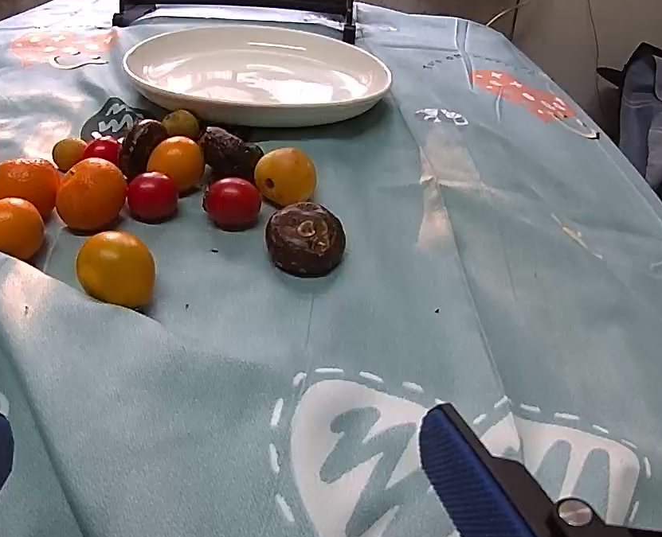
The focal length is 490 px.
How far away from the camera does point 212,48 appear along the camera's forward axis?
1.651 ft

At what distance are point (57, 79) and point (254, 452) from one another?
467 millimetres

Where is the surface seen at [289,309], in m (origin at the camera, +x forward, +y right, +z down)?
(0.237, -0.020, 0.020)

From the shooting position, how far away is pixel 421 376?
213 mm

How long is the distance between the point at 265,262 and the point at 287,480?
0.444 ft

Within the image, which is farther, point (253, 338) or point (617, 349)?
point (617, 349)

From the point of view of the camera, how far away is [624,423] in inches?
7.88

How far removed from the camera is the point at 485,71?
1.914 ft

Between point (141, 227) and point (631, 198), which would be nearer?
point (141, 227)

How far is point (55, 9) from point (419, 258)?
0.830m

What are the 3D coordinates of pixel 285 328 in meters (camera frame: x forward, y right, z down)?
(0.227, -0.021, 0.028)

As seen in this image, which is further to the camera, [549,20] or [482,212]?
[549,20]

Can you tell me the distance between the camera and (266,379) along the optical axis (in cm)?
18.4

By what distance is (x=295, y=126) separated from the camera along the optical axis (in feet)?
1.277

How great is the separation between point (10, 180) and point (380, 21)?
0.713m

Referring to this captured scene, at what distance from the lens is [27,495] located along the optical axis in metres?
0.132

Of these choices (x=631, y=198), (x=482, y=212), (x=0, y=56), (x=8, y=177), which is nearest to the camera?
(x=8, y=177)

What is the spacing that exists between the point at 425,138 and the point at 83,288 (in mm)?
294

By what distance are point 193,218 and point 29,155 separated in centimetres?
16.1

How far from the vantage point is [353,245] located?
283mm

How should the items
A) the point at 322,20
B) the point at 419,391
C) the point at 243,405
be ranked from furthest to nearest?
1. the point at 322,20
2. the point at 419,391
3. the point at 243,405

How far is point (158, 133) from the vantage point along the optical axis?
298 mm

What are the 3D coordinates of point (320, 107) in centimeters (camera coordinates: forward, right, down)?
(35.8, -0.5, -12.2)
